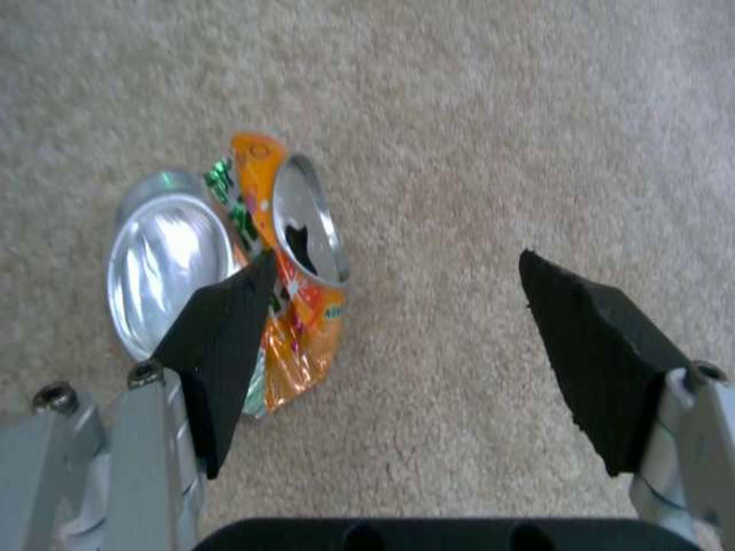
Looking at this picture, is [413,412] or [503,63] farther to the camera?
[503,63]

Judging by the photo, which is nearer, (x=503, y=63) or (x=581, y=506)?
(x=581, y=506)

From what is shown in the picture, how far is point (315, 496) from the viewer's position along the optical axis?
0.565 feet

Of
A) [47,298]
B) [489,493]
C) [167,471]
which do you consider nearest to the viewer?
[167,471]

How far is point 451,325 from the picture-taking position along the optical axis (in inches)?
8.70

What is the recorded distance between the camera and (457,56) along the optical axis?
0.288m

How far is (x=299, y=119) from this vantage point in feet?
0.736

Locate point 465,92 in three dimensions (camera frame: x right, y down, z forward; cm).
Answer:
(7.4, -10.2, 28.0)

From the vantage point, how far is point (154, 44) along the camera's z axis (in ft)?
0.674

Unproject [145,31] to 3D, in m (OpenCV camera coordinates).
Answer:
(-0.124, -0.101, 0.206)

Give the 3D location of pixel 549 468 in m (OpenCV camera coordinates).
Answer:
(0.108, 0.088, 0.218)

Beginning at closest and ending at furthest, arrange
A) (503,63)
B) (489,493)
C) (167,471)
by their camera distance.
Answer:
(167,471) → (489,493) → (503,63)

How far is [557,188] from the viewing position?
285 mm

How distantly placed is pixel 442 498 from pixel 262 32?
23.1cm

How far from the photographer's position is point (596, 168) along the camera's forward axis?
1.012 feet

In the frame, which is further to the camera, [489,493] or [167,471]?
[489,493]

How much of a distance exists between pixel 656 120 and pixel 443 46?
0.779ft

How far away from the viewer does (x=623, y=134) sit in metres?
0.335

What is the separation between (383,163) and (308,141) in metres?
0.048

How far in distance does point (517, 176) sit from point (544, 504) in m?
0.167

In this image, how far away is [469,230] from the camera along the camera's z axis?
245 millimetres

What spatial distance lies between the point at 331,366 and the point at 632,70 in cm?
38.8

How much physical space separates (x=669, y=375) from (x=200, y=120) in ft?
0.705
